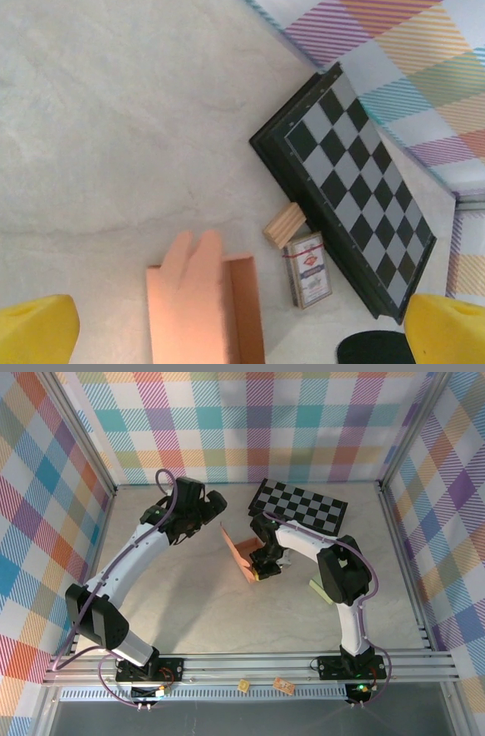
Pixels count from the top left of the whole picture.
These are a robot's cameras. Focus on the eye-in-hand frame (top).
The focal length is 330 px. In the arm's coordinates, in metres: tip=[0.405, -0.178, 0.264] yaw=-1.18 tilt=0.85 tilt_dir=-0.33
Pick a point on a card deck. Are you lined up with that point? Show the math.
Card deck: at (307, 269)
Spot straight below the gripper: (73, 264)
Error right in the image ≈ 0.269 m
Error up in the image ≈ -0.020 m
Image right, in the arm's axes = (cos(yaw), sin(yaw)) = (cos(-1.18), sin(-1.18)) = (0.381, -0.925)
Image up, in the arm's axes = (-sin(yaw), cos(yaw)) = (0.925, 0.381)
Move = error right × image right + error up × image up = 0.269 × (0.381, -0.925) + (-0.020) × (0.925, 0.381) = (0.084, -0.256) m
Target = tip + move = (0.405, -0.178) + (0.084, -0.256) = (0.489, -0.434) m
Distance to move = √(0.084² + (-0.256)²) = 0.269 m
Lined up (within 0.02 m)? 0.269 ≥ 0.02, so no
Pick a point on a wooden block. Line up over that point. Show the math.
Wooden block: at (284, 224)
Spot straight below the gripper: (73, 264)
Error right in the image ≈ 0.233 m
Error up in the image ≈ 0.037 m
Image right, in the arm's axes = (cos(yaw), sin(yaw)) = (cos(-1.18), sin(-1.18)) = (0.381, -0.925)
Image up, in the arm's axes = (-sin(yaw), cos(yaw)) = (0.925, 0.381)
Move = error right × image right + error up × image up = 0.233 × (0.381, -0.925) + 0.037 × (0.925, 0.381) = (0.123, -0.201) m
Target = tip + move = (0.405, -0.178) + (0.123, -0.201) = (0.528, -0.379) m
Distance to move = √(0.123² + (-0.201)²) = 0.236 m
Already lined up (within 0.02 m)? 0.236 ≥ 0.02, so no
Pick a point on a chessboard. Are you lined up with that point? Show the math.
Chessboard: at (351, 180)
Spot straight below the gripper: (73, 264)
Error right in the image ≈ 0.332 m
Error up in the image ≈ 0.098 m
Image right, in the arm's axes = (cos(yaw), sin(yaw)) = (cos(-1.18), sin(-1.18)) = (0.381, -0.925)
Image up, in the arm's axes = (-sin(yaw), cos(yaw)) = (0.925, 0.381)
Move = error right × image right + error up × image up = 0.332 × (0.381, -0.925) + 0.098 × (0.925, 0.381) = (0.217, -0.270) m
Target = tip + move = (0.405, -0.178) + (0.217, -0.270) = (0.622, -0.448) m
Distance to move = √(0.217² + (-0.270)²) = 0.346 m
Lined up (within 0.02 m)? 0.346 ≥ 0.02, so no
